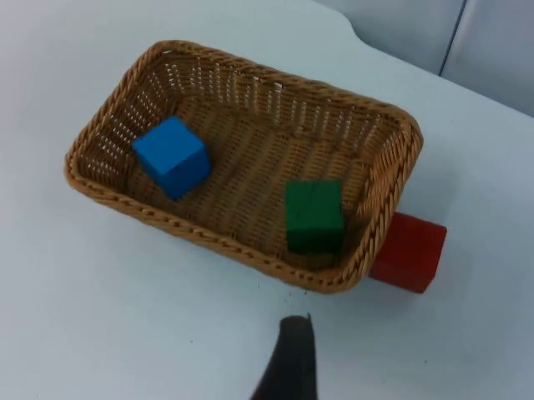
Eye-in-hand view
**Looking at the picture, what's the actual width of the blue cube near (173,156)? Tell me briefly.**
About 6.0cm.

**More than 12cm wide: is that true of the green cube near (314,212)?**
No.

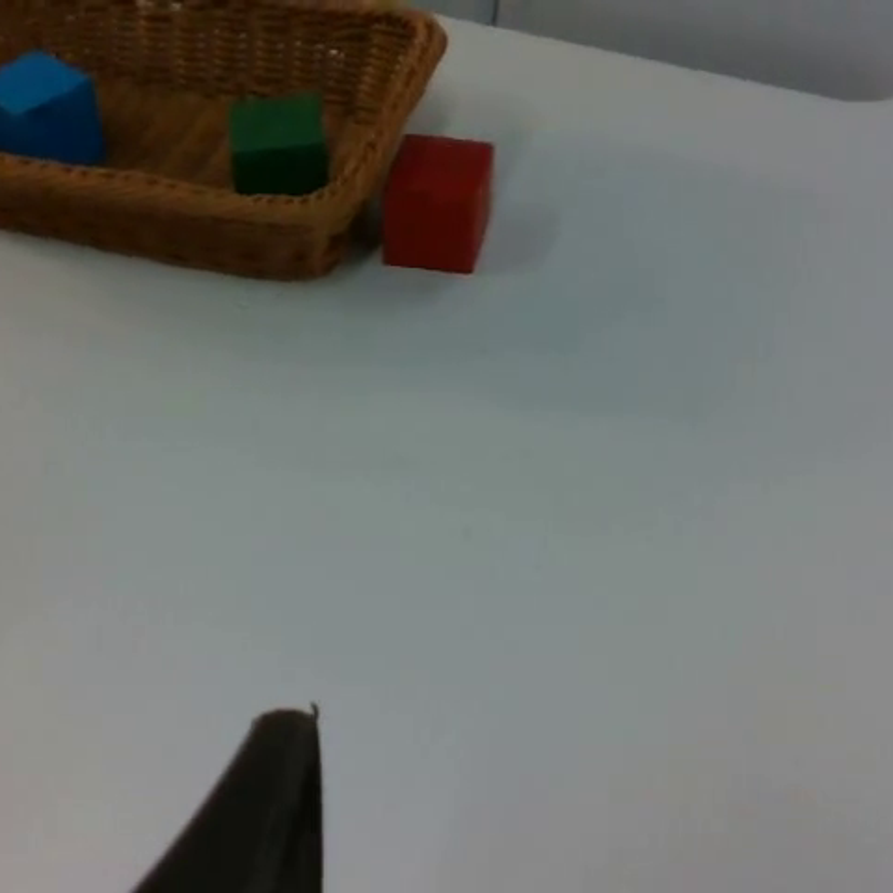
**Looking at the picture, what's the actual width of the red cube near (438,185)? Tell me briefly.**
About 5.5cm.

